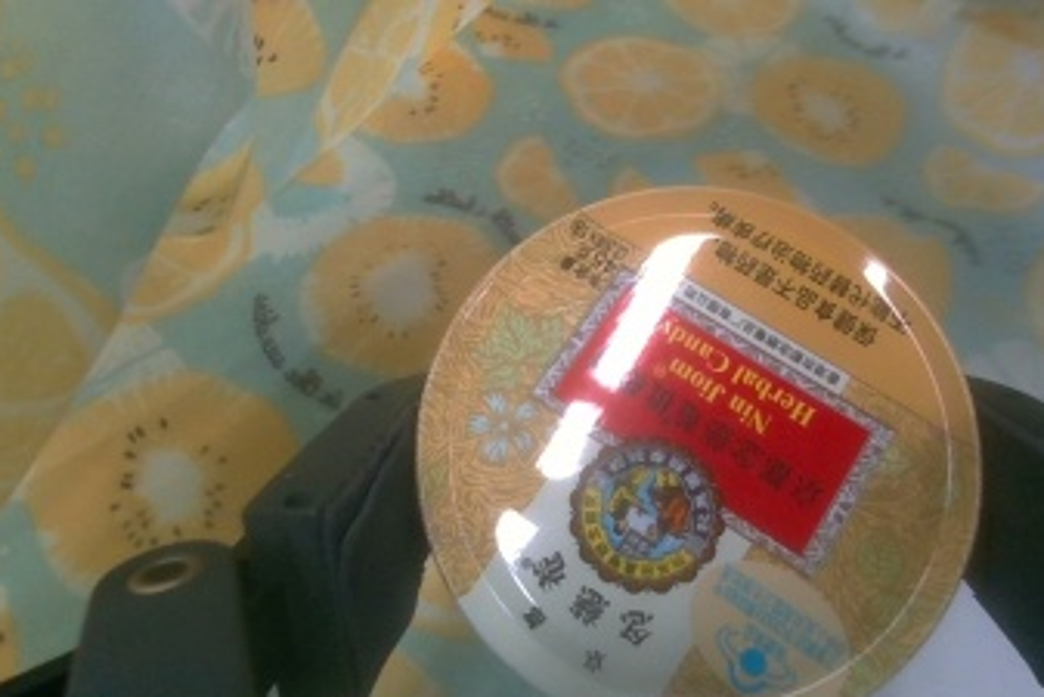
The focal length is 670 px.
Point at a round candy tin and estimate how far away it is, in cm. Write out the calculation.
Pixel: (698, 456)
Opposite edges: (419, 463), (977, 463)
Apparent size = 977 - 419 = 558 px
Physical size ~ 6.2 cm
Distance = focal length * physical size / apparent size = 670 * 6.2 / 558 = 7.4 cm
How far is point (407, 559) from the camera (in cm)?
7.9
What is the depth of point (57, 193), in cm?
15.7
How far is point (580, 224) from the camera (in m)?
0.080
